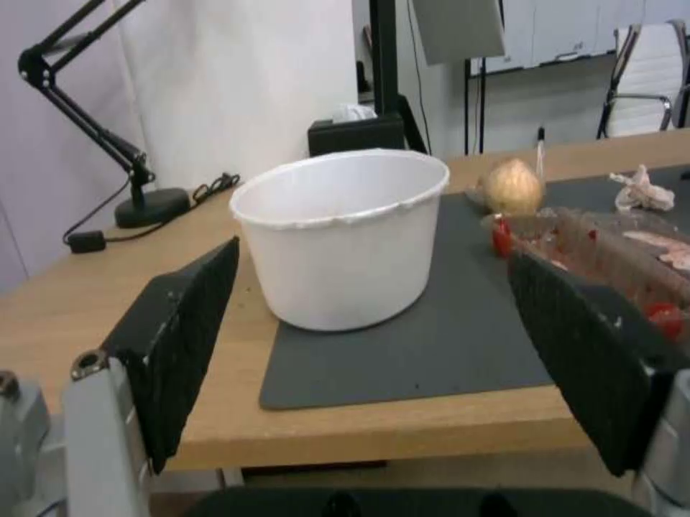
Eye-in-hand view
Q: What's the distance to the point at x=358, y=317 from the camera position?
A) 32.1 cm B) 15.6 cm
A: A
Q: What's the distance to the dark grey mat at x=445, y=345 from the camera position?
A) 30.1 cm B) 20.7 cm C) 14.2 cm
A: A
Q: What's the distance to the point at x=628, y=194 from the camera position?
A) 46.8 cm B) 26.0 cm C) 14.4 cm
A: A
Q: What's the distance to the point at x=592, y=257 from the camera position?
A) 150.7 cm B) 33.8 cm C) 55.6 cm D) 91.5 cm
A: B
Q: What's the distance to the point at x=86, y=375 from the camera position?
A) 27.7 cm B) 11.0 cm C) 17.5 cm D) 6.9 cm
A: D
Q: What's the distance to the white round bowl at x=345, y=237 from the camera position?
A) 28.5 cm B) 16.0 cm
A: A
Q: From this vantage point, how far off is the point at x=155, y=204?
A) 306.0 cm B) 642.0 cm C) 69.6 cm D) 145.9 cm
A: C
